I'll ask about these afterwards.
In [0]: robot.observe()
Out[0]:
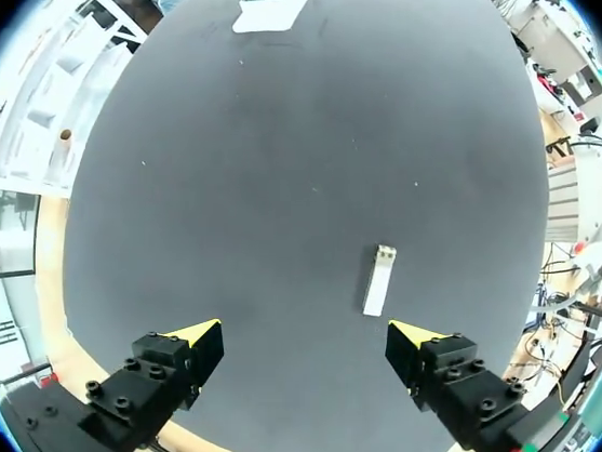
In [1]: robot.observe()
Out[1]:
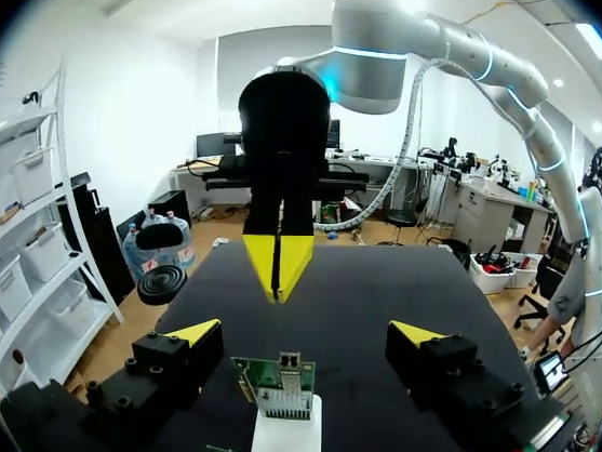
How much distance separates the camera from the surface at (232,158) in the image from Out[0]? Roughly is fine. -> 194 mm
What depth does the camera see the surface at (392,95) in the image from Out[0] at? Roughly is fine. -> 183 mm
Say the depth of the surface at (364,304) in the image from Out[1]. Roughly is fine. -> 401 mm
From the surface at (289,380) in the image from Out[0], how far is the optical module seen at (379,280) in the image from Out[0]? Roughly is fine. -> 121 mm
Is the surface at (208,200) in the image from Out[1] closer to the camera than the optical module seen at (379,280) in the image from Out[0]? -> nope
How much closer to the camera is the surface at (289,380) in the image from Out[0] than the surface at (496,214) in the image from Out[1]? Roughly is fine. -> 1165 mm
